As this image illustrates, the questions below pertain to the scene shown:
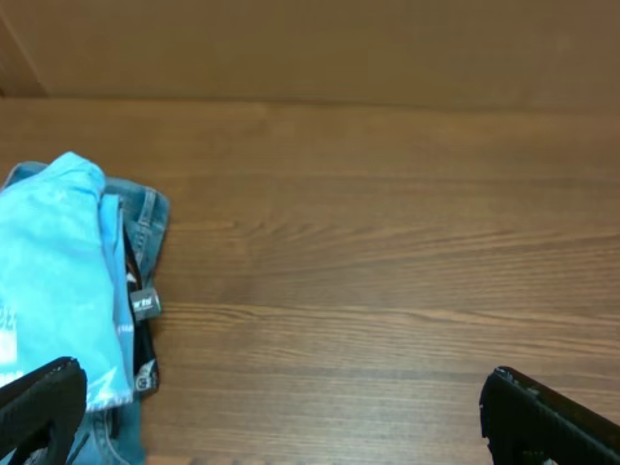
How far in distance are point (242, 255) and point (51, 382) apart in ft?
1.468

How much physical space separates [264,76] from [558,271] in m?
0.504

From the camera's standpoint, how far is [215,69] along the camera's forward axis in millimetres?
655

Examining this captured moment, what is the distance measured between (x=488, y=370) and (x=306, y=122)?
442 millimetres

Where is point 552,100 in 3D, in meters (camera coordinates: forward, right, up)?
(0.708, 0.397, 0.218)

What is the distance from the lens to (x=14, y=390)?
71 mm

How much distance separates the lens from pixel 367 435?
0.411m

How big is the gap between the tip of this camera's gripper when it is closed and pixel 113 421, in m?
0.353

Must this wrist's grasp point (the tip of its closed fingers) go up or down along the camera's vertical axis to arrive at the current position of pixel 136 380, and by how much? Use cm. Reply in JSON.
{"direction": "down", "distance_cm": 10.8}

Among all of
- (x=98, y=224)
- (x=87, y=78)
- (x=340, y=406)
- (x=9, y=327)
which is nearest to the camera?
(x=9, y=327)

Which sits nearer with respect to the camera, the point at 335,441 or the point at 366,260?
the point at 335,441

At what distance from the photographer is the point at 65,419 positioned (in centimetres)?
8.5

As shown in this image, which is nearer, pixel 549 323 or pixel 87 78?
pixel 549 323

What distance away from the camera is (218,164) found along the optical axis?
2.022ft

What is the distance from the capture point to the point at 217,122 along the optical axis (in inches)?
26.43

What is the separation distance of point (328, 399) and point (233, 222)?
25.4cm

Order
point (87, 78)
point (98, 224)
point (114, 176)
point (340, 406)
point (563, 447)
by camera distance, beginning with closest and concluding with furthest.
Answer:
point (563, 447) < point (98, 224) < point (340, 406) < point (114, 176) < point (87, 78)

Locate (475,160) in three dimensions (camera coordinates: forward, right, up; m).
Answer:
(0.645, 0.249, 0.108)

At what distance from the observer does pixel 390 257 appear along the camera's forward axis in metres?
0.536

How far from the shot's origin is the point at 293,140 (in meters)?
0.654

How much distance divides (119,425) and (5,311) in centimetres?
15.0

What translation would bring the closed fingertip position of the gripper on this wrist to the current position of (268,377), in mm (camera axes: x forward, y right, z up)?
(343, -38, -119)

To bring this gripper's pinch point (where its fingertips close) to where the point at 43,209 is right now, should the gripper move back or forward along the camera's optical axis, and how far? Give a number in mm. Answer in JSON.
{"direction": "forward", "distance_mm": 262}

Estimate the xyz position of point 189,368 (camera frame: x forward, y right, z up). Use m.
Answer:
(0.438, -0.129, -0.145)

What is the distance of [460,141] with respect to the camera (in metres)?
0.669

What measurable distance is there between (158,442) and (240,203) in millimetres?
307

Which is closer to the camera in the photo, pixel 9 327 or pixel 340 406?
pixel 9 327
